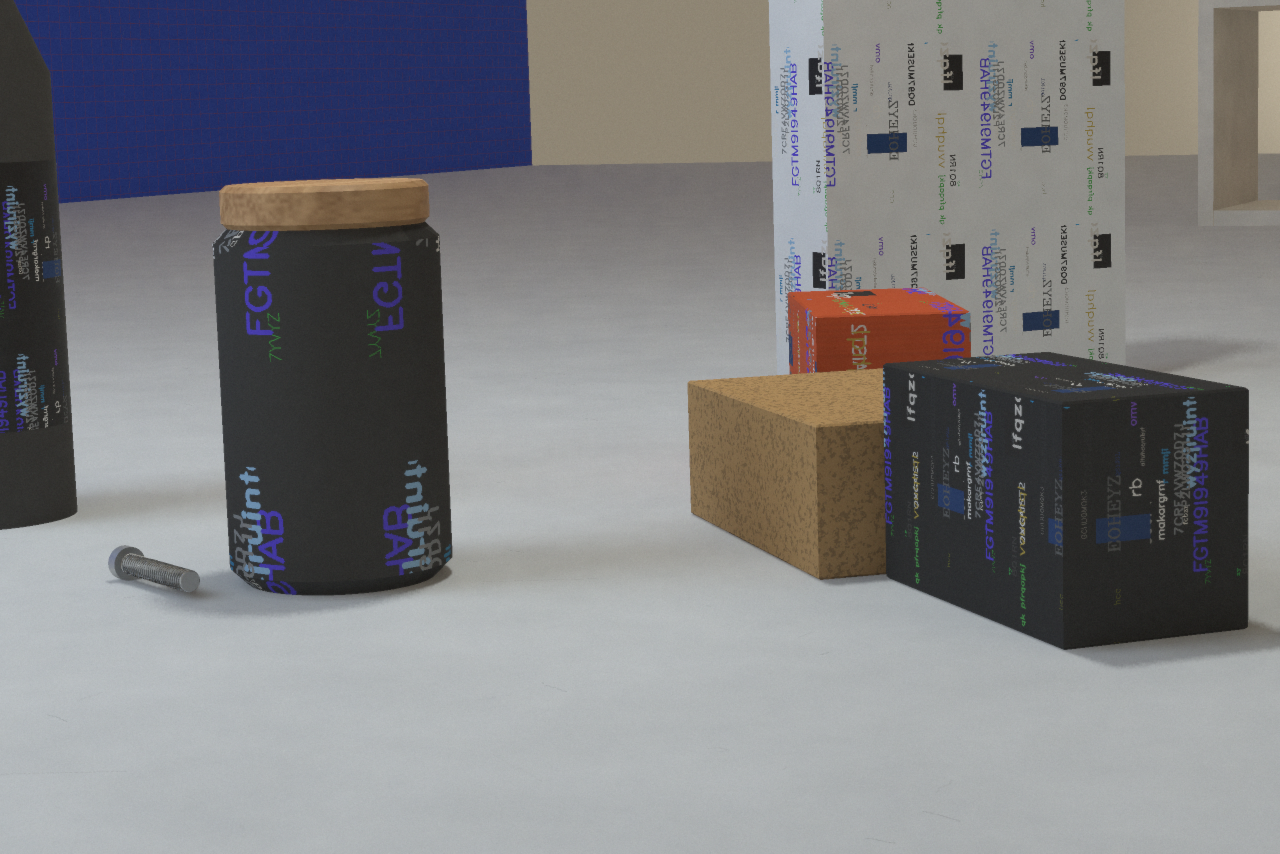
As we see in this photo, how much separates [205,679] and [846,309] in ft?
1.358

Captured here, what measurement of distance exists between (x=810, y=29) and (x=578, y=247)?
4.951ft

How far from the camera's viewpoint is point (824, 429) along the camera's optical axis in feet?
2.760

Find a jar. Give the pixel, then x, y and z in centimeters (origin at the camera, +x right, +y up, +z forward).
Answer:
[332,385], at (-10.5, 1.4, 83.2)

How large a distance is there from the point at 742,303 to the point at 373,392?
1.147m

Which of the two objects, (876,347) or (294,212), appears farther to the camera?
(876,347)

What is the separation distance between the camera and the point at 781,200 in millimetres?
1300

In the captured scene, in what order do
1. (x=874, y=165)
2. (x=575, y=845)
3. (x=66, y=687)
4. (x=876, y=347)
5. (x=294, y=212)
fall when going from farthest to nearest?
(x=874, y=165) > (x=876, y=347) > (x=294, y=212) > (x=66, y=687) > (x=575, y=845)

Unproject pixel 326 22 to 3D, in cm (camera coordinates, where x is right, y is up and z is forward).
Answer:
(-68.9, 88.8, 534.2)

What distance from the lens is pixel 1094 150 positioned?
1343 millimetres

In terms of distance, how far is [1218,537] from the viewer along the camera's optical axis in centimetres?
74.5

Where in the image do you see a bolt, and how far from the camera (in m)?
(150, 570), 0.864 m

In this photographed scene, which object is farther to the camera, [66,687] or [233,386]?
[233,386]

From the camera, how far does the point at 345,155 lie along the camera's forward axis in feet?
17.803

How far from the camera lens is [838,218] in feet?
4.154

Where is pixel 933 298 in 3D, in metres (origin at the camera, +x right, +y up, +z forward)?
(0.132, 0.058, 1.097)

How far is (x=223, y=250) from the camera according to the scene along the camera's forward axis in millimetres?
843

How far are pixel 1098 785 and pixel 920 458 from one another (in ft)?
0.779

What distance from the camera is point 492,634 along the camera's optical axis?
778mm
